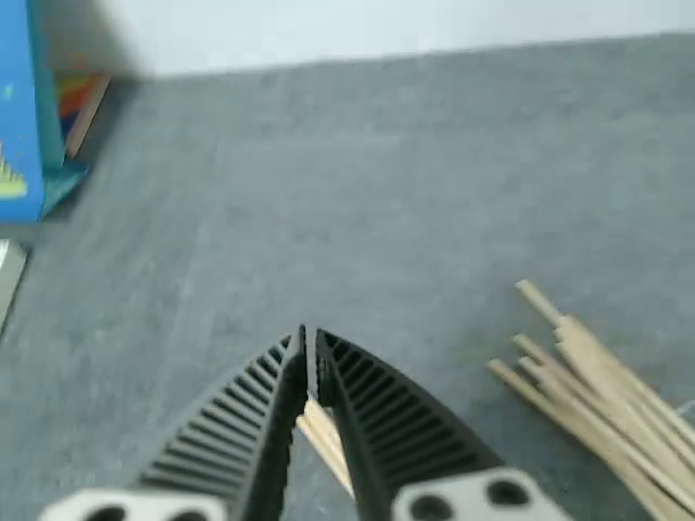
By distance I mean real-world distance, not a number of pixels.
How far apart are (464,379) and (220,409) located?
0.233 m

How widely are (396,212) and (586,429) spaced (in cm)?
19.0

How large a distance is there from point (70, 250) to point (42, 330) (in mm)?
69

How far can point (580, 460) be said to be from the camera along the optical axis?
0.895ft

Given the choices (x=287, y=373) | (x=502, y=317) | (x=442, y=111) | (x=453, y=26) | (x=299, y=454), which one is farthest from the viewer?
(x=453, y=26)

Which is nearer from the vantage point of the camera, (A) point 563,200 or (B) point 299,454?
(B) point 299,454

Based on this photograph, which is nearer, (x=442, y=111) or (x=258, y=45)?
(x=442, y=111)

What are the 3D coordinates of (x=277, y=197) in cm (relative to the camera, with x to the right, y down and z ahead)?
(-5.5, -5.3, 39.6)

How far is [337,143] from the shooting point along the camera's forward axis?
0.418 metres

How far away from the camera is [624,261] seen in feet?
1.085

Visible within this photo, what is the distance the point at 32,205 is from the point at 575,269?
41.3cm

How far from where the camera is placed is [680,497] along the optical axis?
0.257 meters

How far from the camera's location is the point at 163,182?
1.378 ft

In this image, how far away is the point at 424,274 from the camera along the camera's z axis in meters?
0.344

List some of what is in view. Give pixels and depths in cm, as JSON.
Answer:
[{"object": "blue box", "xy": [20, 98], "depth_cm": 37.1}]

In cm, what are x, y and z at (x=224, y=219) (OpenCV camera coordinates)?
(-9.7, -3.4, 39.1)

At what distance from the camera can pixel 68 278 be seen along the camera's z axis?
38.0 cm

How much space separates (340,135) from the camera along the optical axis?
423 millimetres
